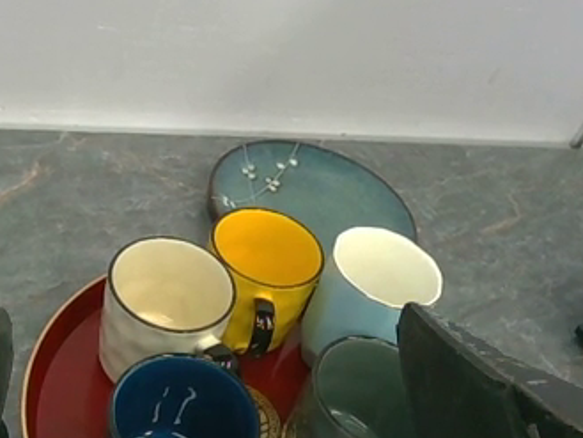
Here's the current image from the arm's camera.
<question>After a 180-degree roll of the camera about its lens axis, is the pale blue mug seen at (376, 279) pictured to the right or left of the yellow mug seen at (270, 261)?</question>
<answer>Left.</answer>
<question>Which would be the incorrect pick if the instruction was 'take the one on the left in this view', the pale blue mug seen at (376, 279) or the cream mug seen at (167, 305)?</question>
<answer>The pale blue mug.</answer>
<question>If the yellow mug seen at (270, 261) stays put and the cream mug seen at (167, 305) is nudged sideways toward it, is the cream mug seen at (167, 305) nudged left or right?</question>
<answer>Right.</answer>
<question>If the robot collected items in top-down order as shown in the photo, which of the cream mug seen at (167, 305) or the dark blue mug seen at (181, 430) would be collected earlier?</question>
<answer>The cream mug.</answer>
